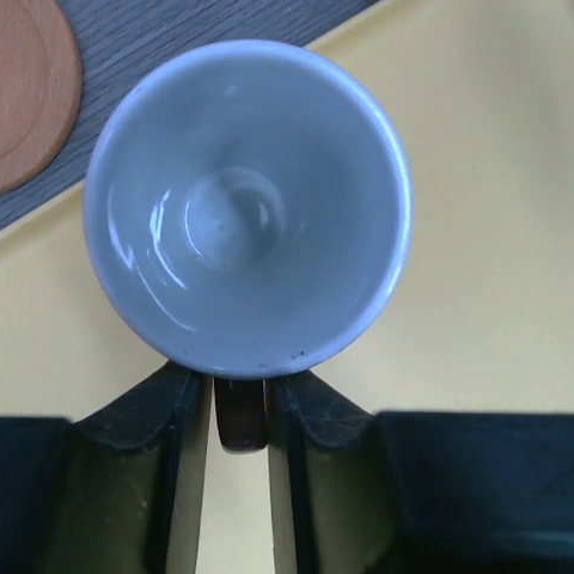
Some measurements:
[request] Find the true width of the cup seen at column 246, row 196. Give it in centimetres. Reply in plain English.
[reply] Edge to edge, the cup seen at column 246, row 196 spans 6.7 centimetres.
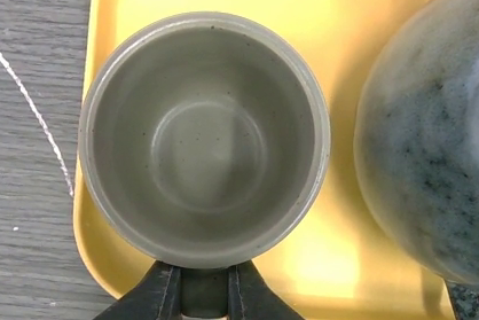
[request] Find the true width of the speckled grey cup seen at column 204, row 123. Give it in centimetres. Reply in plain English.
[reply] Edge to edge, the speckled grey cup seen at column 204, row 123 spans 6.2 centimetres.
